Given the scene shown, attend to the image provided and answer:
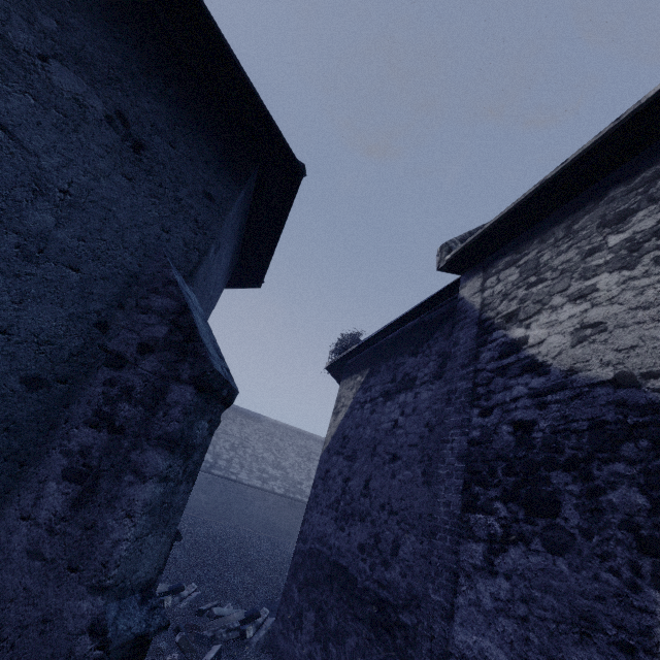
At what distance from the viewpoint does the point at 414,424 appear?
228 inches

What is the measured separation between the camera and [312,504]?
8414 millimetres

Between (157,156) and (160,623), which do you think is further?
(157,156)

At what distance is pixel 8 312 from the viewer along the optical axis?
254 cm

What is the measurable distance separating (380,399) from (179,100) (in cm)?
621

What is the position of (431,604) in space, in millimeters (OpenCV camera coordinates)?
(970, 2624, 3150)

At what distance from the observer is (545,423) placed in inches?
112

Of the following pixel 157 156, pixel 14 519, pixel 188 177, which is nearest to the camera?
pixel 14 519

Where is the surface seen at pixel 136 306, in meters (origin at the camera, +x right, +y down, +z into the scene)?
(-1.89, -0.23, 3.23)

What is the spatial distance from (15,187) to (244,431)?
99.3 ft

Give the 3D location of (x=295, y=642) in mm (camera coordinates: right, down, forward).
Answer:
(-679, 6150, 6484)

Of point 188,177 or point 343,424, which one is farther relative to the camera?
point 343,424

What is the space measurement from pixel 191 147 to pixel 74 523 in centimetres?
387

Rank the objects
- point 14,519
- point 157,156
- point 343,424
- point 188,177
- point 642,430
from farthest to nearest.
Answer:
1. point 343,424
2. point 188,177
3. point 157,156
4. point 14,519
5. point 642,430

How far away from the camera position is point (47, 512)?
8.04 feet

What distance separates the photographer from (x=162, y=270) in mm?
3422

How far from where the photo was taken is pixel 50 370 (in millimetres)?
2752

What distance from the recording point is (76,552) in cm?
232

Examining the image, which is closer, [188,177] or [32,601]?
[32,601]

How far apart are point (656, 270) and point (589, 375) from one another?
3.03 feet

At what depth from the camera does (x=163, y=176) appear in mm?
3607

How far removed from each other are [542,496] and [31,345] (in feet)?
14.0

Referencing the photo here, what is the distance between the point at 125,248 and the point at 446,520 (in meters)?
4.26
